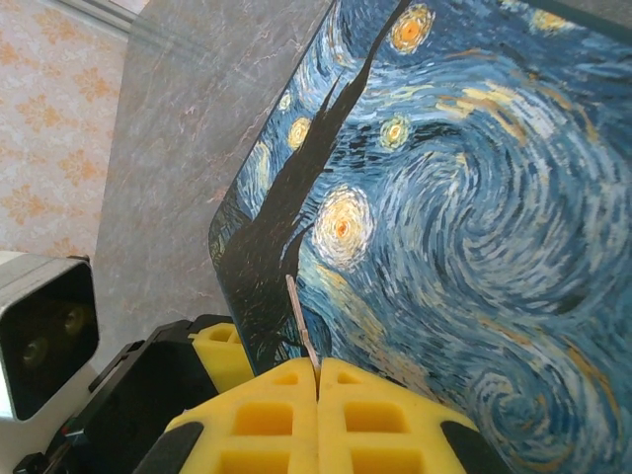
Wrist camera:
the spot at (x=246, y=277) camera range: 6 inches
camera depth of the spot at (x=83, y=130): 25 inches
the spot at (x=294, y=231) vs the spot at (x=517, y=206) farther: the spot at (x=294, y=231)
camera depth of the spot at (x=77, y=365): 6 inches
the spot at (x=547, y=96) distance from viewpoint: 3 inches
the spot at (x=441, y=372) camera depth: 3 inches
